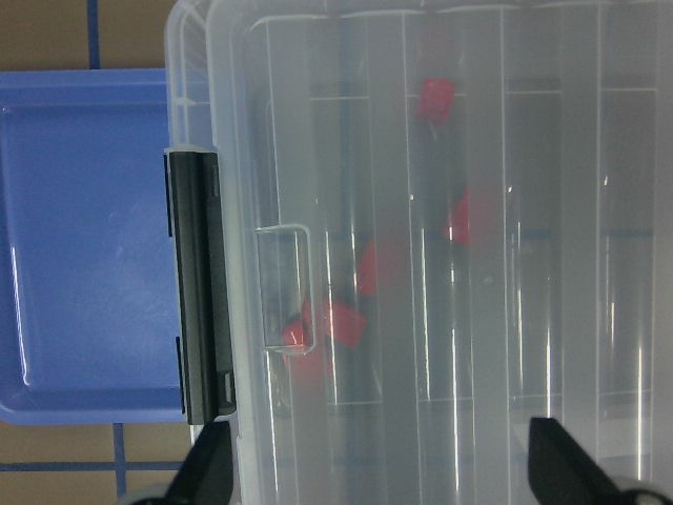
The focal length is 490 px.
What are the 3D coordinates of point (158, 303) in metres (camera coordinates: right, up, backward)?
(-0.181, -0.049, -0.488)

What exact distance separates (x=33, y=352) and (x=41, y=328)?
2.7 centimetres

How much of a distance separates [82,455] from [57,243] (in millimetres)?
220

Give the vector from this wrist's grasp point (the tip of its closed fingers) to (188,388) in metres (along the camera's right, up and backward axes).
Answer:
(-0.107, -0.027, -0.147)

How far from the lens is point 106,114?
46.8 centimetres

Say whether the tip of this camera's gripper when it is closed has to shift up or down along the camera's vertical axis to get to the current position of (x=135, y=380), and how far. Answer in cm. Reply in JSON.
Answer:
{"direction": "down", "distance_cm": 7.1}

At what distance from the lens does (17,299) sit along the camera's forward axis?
484mm

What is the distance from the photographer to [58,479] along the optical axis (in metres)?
0.508

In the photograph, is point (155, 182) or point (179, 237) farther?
point (155, 182)

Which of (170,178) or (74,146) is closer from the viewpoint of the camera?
(170,178)

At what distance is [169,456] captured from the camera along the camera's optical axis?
0.505m

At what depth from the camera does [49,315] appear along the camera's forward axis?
0.487 meters

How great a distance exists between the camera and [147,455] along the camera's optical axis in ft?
1.657

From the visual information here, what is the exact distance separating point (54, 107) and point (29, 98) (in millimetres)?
22

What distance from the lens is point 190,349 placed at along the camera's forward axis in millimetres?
306

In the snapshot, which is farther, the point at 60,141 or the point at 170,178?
the point at 60,141

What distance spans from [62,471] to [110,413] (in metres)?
0.099

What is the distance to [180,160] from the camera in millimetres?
296

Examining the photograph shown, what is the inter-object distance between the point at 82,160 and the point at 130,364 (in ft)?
0.681

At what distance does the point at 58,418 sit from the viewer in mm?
478

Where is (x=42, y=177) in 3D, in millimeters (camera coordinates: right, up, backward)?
(-289, 75, -473)

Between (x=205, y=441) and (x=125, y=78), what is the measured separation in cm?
41.7

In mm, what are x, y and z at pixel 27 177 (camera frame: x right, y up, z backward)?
(-303, 75, -473)

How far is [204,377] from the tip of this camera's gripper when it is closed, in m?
0.178
